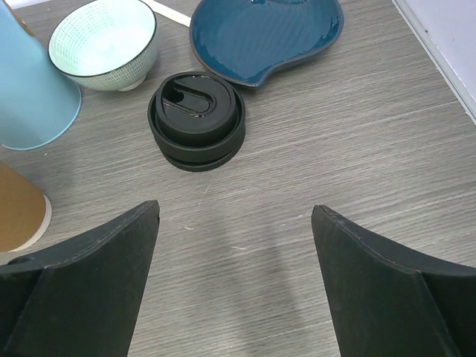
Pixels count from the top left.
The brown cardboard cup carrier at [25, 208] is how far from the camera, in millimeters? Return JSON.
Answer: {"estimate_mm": 244}
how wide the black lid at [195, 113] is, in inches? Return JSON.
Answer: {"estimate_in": 3.3}
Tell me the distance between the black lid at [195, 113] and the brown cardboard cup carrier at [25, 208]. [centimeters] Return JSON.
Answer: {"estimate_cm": 16.5}
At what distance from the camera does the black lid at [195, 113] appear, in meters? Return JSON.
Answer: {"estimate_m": 0.253}
